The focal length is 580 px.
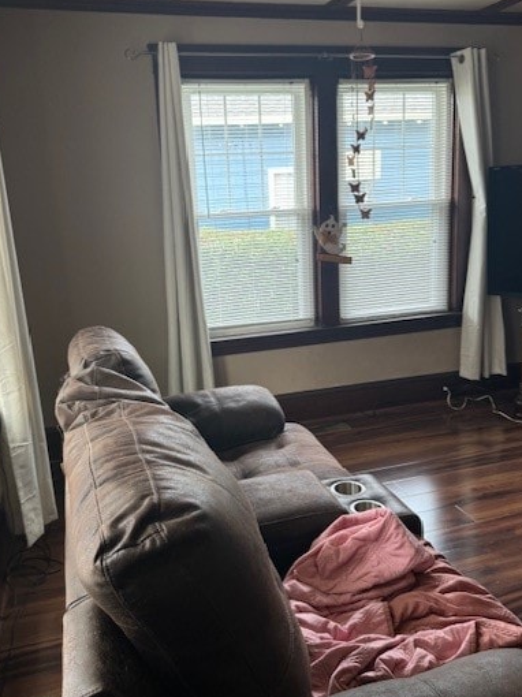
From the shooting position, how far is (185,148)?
319cm

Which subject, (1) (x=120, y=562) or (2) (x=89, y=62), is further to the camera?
(2) (x=89, y=62)

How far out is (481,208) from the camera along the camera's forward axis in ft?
12.6

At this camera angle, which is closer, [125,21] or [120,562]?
[120,562]

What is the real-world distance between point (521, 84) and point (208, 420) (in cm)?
324

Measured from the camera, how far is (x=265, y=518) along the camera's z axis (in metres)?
1.66

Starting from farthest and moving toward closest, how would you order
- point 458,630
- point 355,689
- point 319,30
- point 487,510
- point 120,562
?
point 319,30
point 487,510
point 458,630
point 355,689
point 120,562

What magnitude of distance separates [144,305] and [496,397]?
2.60 meters

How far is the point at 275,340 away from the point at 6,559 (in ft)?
6.42

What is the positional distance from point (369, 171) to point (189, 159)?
3.92 feet

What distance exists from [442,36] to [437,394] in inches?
94.6

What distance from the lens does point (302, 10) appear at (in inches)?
131

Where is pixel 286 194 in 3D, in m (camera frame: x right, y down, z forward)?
(0.16, -0.97, 3.60)

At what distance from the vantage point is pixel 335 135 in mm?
3563

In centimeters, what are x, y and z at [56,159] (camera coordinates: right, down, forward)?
(-112, -104, 311)

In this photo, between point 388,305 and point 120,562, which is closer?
point 120,562

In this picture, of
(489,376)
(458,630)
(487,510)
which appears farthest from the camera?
(489,376)

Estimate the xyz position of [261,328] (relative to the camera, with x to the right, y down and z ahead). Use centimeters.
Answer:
(0, -13, 374)

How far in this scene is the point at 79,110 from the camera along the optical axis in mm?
3088

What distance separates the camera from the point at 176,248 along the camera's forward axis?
327cm

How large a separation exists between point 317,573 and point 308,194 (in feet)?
8.54

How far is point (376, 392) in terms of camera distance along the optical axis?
13.3ft

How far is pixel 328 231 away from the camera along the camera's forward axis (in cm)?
362
